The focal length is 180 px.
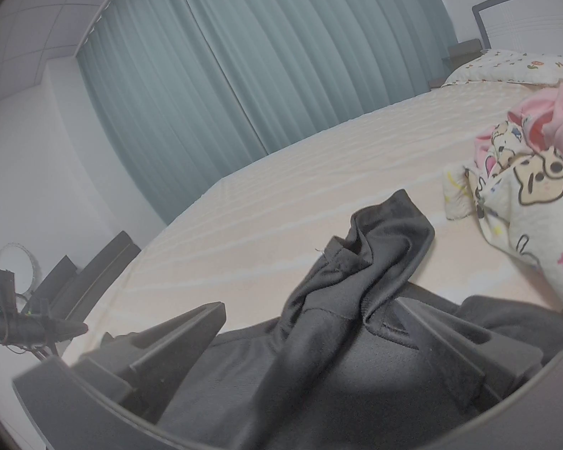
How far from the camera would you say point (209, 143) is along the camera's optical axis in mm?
1449

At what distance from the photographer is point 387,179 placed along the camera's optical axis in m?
0.232

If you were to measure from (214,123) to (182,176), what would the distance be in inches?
26.31

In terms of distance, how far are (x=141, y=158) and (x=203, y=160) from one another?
0.848m

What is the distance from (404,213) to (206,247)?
0.347 meters

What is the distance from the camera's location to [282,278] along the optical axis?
0.621 ft

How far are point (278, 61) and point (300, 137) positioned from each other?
57.2 centimetres

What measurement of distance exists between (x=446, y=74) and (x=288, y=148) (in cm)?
134.5

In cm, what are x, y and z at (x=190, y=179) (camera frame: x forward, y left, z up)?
(171.3, 90.9, 43.7)

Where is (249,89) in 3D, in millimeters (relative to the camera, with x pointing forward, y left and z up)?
(1134, 259, 970)

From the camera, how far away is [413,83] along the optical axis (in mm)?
867

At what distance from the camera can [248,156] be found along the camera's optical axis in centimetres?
145.0

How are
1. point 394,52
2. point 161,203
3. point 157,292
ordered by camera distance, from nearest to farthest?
point 157,292
point 394,52
point 161,203

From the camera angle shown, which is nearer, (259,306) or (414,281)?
(414,281)

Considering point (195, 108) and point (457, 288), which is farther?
point (195, 108)

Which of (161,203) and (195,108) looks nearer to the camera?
(195,108)

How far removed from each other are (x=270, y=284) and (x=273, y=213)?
16.4cm

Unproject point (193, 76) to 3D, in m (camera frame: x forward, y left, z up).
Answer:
(1.125, 0.726, 1.140)

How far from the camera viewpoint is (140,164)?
173.7 cm

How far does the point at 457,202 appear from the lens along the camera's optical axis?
11.5 cm

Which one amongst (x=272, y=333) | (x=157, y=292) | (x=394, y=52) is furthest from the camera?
(x=394, y=52)

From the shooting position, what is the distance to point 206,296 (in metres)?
0.231

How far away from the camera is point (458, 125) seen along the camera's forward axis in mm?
233
